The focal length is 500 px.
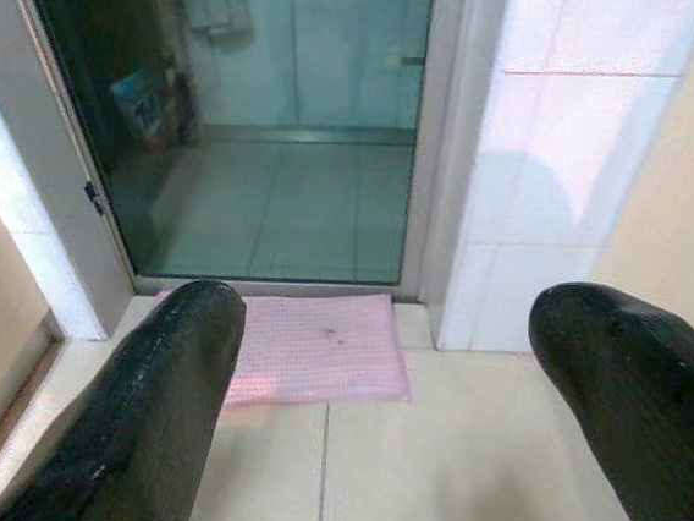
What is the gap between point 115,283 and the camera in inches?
39.96

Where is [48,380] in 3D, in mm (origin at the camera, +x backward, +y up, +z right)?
(-908, -222, -551)

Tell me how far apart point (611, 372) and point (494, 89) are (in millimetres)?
634

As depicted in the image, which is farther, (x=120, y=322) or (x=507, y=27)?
(x=120, y=322)

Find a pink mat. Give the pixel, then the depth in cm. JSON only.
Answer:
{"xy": [318, 345], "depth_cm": 97.0}

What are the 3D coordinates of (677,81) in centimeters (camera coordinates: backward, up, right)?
(-62.4, 22.5, 41.7)

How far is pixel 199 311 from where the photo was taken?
84 mm

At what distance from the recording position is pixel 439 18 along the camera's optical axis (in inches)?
29.02

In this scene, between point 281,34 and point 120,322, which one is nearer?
point 281,34

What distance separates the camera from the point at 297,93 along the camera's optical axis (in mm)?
862

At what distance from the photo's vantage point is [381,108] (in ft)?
2.807

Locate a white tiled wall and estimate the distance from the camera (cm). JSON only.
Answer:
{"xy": [567, 163], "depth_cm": 70.5}

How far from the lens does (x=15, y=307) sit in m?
0.856

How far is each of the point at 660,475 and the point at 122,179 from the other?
3.368 ft

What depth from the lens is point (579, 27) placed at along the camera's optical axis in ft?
1.932

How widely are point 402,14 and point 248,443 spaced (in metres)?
0.731

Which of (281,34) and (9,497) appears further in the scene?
(281,34)

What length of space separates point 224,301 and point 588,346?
2.60 inches

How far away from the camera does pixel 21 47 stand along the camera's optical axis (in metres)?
0.731
